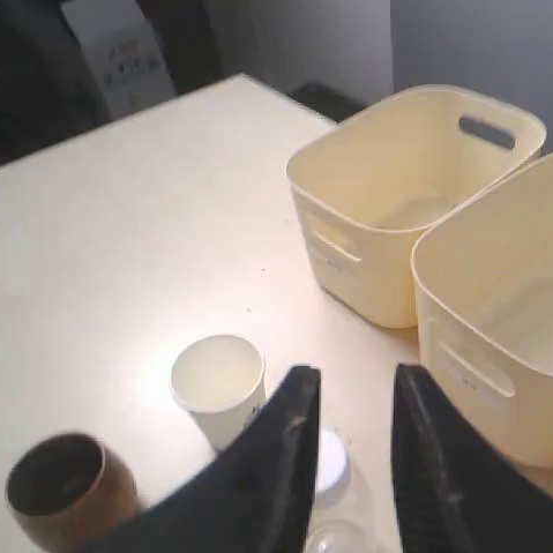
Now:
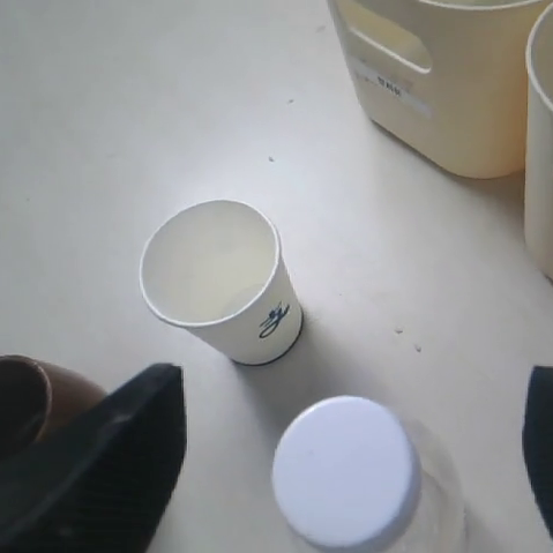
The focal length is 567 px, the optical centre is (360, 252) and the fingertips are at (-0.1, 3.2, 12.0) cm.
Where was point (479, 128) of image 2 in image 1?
[391, 296]
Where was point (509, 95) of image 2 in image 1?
[406, 278]
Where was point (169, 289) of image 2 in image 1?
[188, 388]
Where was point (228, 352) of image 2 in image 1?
[213, 441]
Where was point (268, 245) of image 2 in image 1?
[256, 365]
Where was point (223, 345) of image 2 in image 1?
[213, 434]
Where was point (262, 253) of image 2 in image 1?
[250, 370]
